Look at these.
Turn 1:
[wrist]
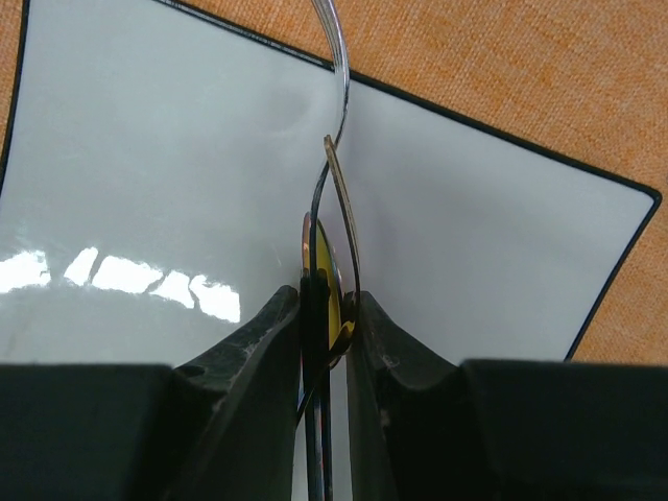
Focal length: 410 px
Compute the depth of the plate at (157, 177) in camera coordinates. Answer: 0.140 metres
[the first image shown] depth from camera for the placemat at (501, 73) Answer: 0.145 metres
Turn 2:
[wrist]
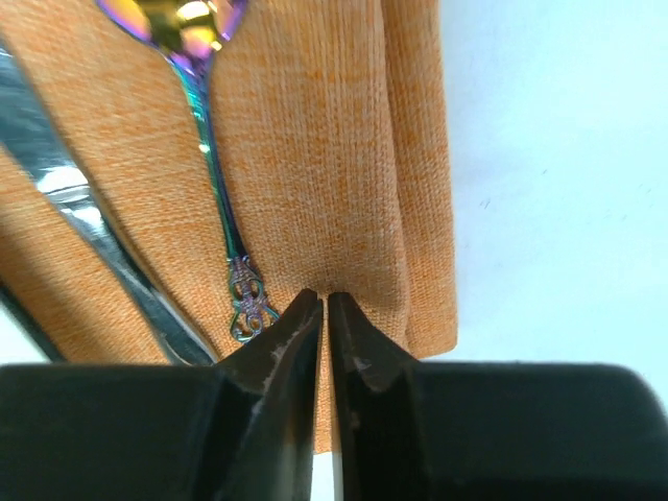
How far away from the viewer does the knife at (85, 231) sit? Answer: 0.123 metres
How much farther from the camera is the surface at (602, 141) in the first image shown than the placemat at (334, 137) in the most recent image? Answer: 0.041 metres
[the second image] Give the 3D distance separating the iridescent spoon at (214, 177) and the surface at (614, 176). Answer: 0.155 metres
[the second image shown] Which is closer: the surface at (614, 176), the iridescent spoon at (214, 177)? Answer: the iridescent spoon at (214, 177)
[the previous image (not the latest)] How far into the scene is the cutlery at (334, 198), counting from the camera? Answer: 0.146 metres
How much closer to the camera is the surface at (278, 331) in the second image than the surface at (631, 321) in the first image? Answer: 0.071 metres
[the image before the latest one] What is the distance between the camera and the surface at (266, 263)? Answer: 0.149 metres
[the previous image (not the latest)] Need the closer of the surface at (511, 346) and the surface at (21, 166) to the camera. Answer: the surface at (21, 166)
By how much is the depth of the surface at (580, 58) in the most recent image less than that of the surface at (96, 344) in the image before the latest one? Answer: 0.021 metres
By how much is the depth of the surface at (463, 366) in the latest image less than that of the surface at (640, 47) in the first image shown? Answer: 0.112 metres
